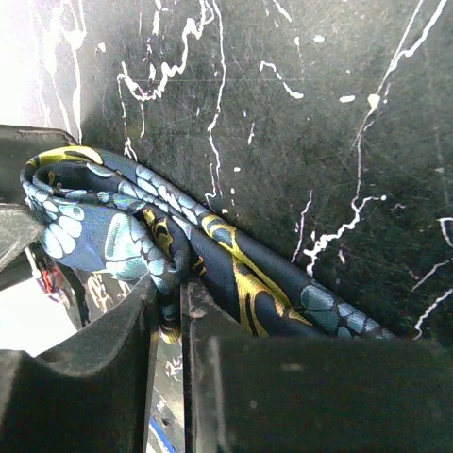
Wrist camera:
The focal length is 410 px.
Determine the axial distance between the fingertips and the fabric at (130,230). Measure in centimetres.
1.0 cm.
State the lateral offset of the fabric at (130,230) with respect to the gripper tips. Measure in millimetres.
13 mm to the left.
